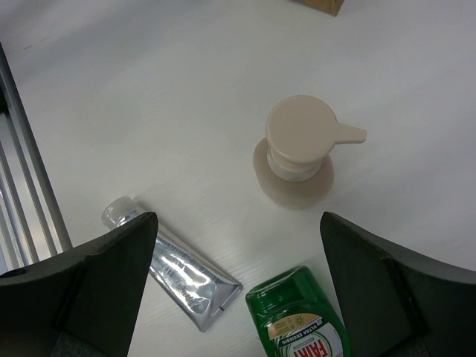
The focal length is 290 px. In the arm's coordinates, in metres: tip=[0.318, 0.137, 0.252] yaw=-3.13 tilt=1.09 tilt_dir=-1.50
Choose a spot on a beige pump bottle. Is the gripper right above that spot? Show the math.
Beige pump bottle: pixel (302, 140)
Going straight down, the gripper lands at: (260, 235)
Error right in the picture ≈ 0.039 m
Error up in the picture ≈ 0.054 m
Picture right, in the arm's axes = (cos(yaw), sin(yaw)) = (cos(-3.13), sin(-3.13)) = (-1.000, -0.012)
Picture up, in the arm's axes = (-sin(yaw), cos(yaw)) = (0.012, -1.000)
Move = error right × picture right + error up × picture up = 0.039 × (-1.000, -0.012) + 0.054 × (0.012, -1.000) = (-0.038, -0.054) m
Target = tip + move = (0.318, 0.137) + (-0.038, -0.054) = (0.280, 0.083) m
Length of the move = √((-0.038)² + (-0.054)²) = 0.066 m
Lined up (within 0.02 m)? 0.066 ≥ 0.02, so no
